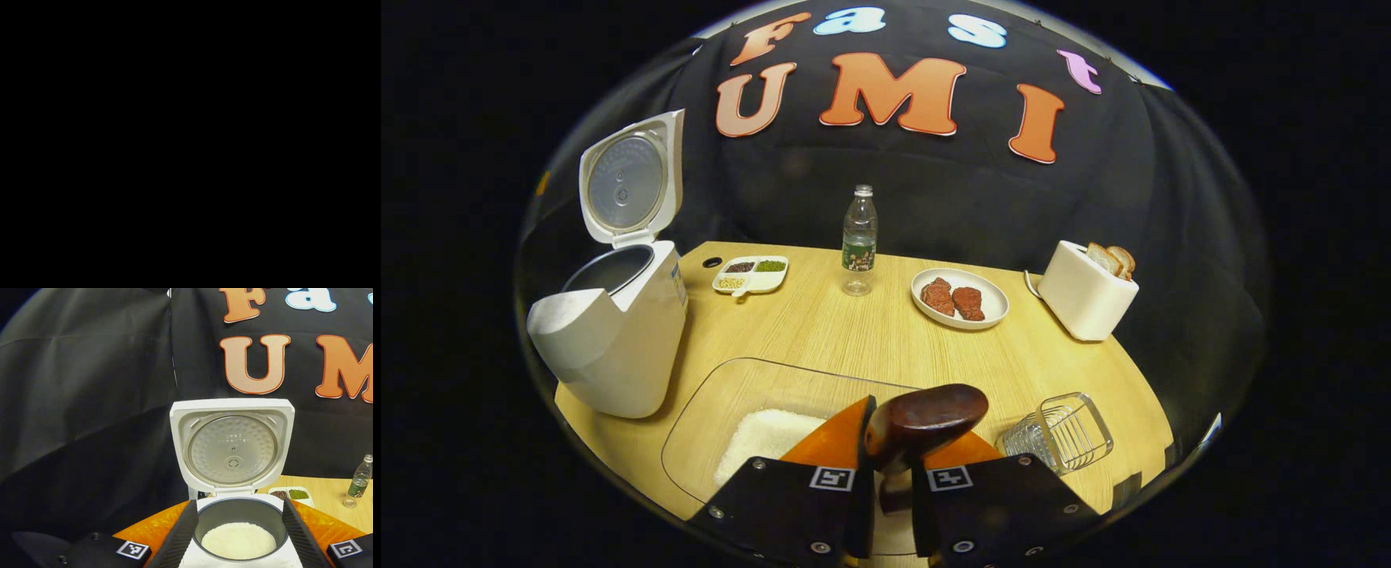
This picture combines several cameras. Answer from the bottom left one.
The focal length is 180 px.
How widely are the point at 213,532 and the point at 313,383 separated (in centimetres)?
74.2

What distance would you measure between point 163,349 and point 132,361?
0.280 meters

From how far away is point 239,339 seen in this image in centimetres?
75.3

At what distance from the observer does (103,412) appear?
2.158 ft

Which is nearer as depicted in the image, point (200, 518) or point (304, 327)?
point (200, 518)

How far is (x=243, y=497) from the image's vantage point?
1.300ft

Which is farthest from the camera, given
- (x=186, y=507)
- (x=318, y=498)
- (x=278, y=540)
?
(x=318, y=498)

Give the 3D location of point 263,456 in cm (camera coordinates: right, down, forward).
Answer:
(16.8, 7.3, 36.2)

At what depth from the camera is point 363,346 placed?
0.388m

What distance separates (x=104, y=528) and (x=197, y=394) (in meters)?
0.946

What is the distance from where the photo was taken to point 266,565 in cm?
18.8

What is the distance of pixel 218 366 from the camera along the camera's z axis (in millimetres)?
911

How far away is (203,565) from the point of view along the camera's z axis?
22.3cm

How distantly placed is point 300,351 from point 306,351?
0.092 feet

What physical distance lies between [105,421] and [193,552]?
59.6cm

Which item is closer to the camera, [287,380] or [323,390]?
[323,390]

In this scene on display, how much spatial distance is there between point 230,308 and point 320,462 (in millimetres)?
1007

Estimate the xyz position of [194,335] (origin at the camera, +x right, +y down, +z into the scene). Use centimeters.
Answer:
(1.0, -60.7, 91.4)

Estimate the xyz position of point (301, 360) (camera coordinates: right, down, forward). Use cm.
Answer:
(47.0, -34.2, 59.6)

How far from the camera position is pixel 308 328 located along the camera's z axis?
0.526m

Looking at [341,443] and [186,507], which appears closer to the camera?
[186,507]

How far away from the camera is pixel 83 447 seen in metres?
0.575

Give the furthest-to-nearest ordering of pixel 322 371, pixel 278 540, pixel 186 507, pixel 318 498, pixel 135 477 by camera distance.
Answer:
pixel 135 477 > pixel 322 371 > pixel 318 498 > pixel 278 540 > pixel 186 507
